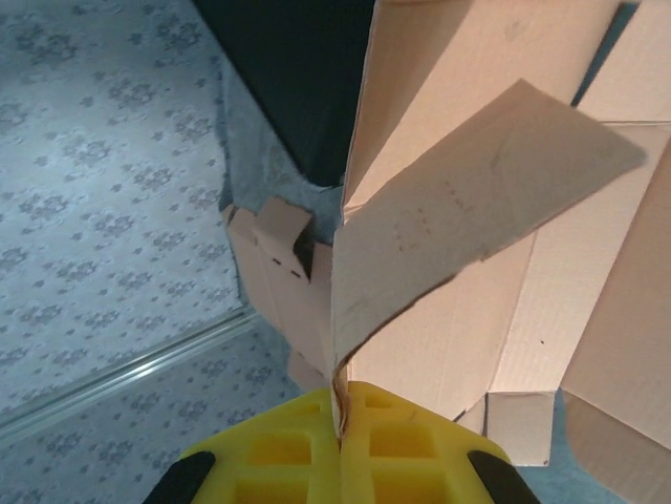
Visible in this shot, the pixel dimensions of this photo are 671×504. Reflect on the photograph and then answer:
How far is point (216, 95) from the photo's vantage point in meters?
0.53

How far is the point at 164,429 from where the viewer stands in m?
0.69

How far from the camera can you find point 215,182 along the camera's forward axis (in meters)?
0.61

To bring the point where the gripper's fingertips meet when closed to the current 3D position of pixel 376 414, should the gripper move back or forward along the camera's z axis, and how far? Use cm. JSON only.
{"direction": "back", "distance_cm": 1.7}

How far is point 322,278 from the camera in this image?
41.2cm

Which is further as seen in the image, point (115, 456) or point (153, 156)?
point (115, 456)

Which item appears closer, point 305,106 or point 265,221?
point 305,106

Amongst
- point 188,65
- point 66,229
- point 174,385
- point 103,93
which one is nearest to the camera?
point 103,93

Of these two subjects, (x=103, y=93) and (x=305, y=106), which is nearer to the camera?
(x=305, y=106)

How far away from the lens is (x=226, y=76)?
470mm

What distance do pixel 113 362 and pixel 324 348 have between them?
0.48 m

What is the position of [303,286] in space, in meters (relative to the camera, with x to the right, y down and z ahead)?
(-0.036, 0.036, 0.444)

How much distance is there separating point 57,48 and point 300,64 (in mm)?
329

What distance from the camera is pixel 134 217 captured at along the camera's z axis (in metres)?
0.57

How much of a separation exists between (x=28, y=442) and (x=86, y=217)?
1.366ft

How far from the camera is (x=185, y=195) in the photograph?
59.8cm

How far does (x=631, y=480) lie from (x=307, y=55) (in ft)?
0.90

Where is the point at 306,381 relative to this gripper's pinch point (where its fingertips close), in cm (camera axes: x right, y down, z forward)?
(-4.1, 13.5, 44.6)

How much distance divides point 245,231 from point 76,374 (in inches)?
16.55

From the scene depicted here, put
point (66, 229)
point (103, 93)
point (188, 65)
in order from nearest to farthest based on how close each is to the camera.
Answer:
point (103, 93), point (188, 65), point (66, 229)

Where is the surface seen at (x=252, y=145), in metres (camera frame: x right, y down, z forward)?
(-0.100, -0.126, 0.481)

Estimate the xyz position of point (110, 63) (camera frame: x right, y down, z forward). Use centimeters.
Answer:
(-24.4, -20.3, 43.6)

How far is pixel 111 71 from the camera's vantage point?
0.44m

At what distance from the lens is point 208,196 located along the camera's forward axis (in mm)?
623

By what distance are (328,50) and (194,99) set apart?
0.37m

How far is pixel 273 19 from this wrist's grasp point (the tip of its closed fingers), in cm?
21.8

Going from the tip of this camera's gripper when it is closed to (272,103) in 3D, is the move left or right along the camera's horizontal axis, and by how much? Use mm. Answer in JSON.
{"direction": "left", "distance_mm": 43}
